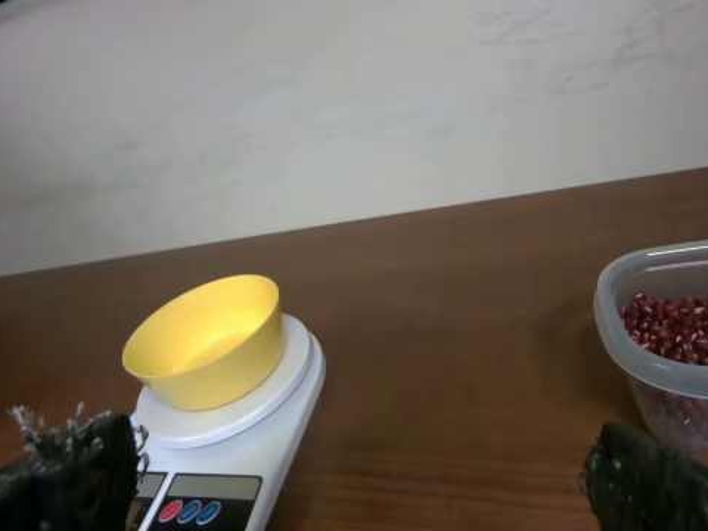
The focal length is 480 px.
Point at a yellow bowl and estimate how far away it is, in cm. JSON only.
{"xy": [201, 348], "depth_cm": 40.2}
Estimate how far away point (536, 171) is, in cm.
58.4
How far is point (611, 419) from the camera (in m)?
0.288
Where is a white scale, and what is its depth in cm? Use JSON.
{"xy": [220, 450], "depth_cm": 32.0}
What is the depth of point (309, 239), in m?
0.659
